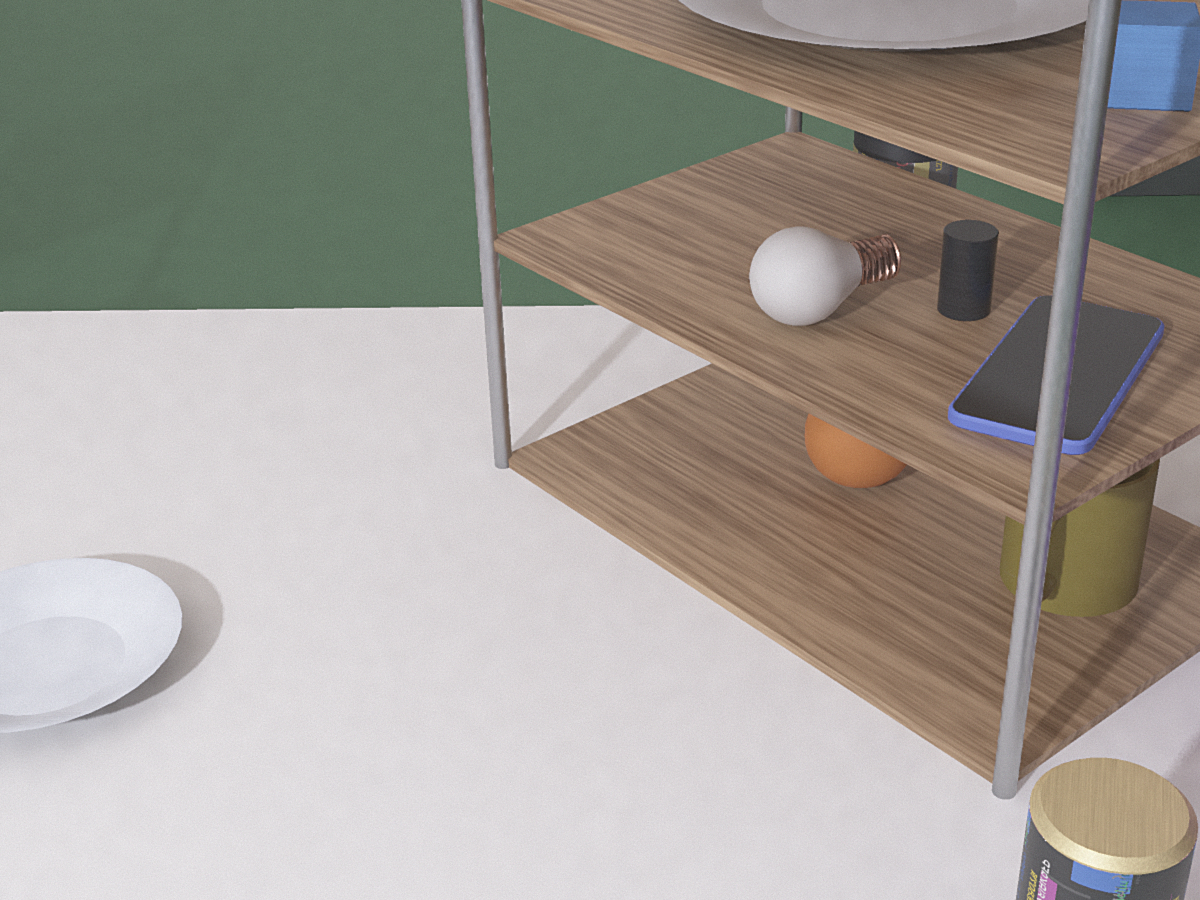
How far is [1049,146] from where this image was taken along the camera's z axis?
742 millimetres

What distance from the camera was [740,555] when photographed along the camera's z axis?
104.2 cm

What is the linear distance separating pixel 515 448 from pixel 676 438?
111 mm

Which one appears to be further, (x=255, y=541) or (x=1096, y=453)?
(x=255, y=541)

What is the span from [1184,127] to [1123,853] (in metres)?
0.321

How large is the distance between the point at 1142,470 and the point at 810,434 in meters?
0.208

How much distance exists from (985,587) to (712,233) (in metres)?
0.275

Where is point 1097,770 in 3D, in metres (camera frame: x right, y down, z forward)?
(0.207, 0.133, 0.704)

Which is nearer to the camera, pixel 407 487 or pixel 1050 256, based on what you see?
pixel 1050 256

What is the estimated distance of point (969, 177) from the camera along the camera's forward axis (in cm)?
374.7

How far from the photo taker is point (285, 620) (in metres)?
1.011

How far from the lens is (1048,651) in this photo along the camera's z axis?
954 millimetres

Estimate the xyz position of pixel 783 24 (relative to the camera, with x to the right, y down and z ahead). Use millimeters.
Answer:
(96, -222, 883)

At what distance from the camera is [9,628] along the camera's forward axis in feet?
3.296

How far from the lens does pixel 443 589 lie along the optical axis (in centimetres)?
103.3

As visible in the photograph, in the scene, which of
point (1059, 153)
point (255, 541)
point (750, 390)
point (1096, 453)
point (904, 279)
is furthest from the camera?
point (750, 390)

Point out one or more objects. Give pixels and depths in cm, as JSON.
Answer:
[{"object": "cylinder", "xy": [967, 270], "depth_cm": 93.4}, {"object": "bulb", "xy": [816, 272], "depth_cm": 91.7}]

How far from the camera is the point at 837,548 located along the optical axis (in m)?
1.046
